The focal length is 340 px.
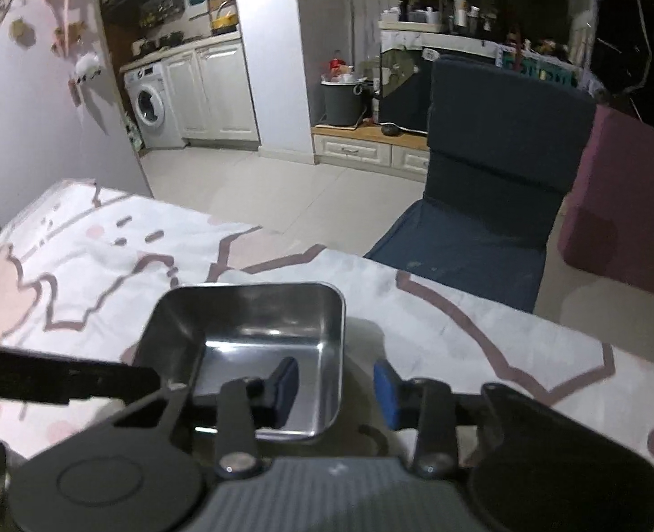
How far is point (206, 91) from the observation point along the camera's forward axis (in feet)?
6.996

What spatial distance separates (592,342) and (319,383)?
0.734 feet

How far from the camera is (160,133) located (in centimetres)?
259.7

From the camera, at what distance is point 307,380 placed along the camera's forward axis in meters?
0.216

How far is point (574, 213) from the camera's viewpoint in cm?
115.6

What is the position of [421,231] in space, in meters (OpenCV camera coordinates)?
(0.242, -0.090, 0.843)

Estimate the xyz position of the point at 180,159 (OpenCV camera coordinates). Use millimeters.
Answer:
(-1196, -884, 2462)

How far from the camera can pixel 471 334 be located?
0.750 feet

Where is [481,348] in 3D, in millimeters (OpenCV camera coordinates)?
(112, 58, 219)

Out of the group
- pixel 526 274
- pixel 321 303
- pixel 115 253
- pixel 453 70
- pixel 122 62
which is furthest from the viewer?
pixel 122 62

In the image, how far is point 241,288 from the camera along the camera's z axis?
228 mm

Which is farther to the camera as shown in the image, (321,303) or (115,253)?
(115,253)

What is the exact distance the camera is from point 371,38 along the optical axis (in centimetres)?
176.4

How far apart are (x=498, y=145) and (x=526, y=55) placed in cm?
91.9

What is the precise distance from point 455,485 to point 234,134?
257.0 centimetres

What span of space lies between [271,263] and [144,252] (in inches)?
6.33

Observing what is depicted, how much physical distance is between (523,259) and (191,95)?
8.237 feet

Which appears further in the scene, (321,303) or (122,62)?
(122,62)

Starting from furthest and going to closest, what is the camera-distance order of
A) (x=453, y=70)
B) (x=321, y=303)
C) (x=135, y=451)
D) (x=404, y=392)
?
(x=453, y=70) → (x=321, y=303) → (x=404, y=392) → (x=135, y=451)

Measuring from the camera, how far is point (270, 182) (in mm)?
1949

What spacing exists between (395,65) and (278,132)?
0.888 meters

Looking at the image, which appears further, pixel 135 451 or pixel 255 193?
pixel 255 193

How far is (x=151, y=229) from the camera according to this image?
37.4cm
